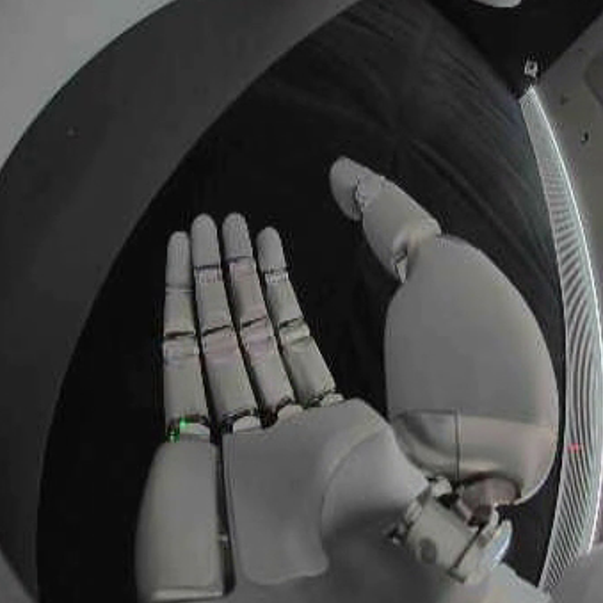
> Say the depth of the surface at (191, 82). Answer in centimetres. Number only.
18.3
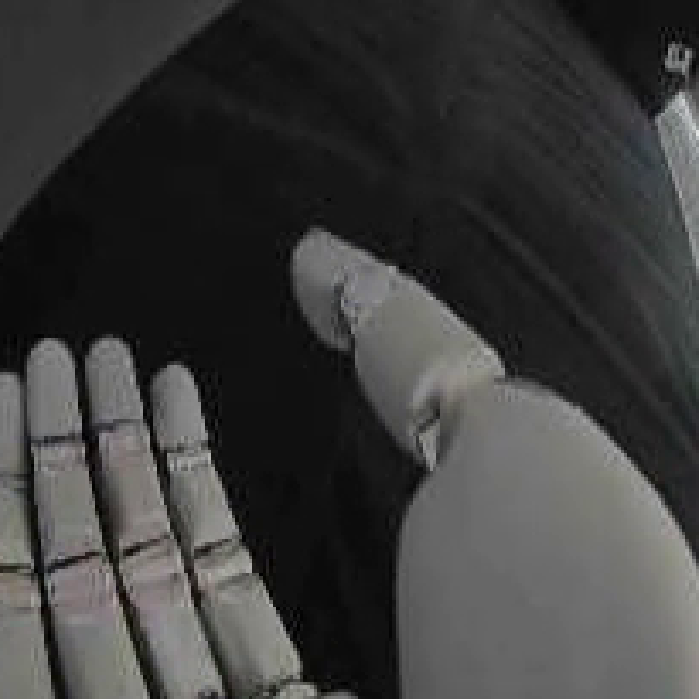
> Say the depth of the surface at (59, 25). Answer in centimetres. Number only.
19.0
